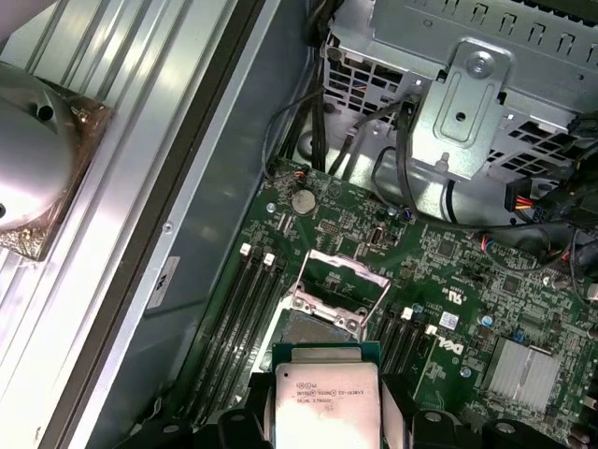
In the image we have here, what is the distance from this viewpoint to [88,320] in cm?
33.6

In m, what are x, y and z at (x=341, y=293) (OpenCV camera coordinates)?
(0.035, 0.052, 0.303)

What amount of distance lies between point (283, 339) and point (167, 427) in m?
0.197

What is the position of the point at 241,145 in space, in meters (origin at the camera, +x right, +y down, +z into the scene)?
(-0.037, -0.054, 0.235)

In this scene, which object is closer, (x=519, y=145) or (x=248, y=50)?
(x=248, y=50)

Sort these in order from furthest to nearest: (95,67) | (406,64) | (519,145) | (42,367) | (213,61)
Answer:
(95,67) > (42,367) > (519,145) > (406,64) > (213,61)

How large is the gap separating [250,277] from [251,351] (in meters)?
0.060

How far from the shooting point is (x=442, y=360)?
11.55 inches

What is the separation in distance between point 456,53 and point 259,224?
18.9cm

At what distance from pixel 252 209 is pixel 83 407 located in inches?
7.50

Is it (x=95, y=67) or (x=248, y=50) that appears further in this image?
(x=95, y=67)

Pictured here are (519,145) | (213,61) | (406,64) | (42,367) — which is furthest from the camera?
(42,367)

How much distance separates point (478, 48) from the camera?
0.232 m

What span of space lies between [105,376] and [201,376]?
15.4 centimetres

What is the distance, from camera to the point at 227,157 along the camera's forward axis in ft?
0.718

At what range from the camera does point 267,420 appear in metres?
0.124

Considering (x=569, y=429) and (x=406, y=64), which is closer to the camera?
(x=406, y=64)

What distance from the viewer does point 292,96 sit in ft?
1.023

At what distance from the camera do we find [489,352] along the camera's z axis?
0.292 meters

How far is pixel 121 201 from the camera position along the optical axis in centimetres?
34.6

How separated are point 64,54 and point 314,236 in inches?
12.29

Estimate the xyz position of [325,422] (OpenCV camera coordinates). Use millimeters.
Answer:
(10, 74, 140)

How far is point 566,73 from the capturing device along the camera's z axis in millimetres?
228
